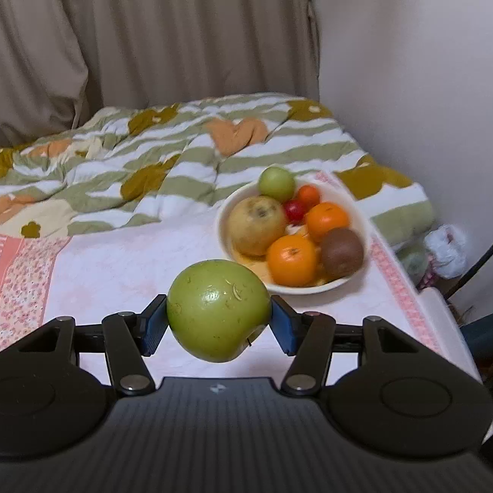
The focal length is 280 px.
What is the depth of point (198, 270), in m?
0.126
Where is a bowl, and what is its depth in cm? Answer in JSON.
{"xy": [329, 192], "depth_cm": 38.3}
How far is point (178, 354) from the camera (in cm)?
28.0
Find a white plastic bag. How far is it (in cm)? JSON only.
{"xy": [445, 244], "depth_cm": 61.4}
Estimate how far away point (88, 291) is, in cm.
34.8
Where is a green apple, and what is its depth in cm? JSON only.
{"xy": [217, 303], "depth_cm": 11.2}
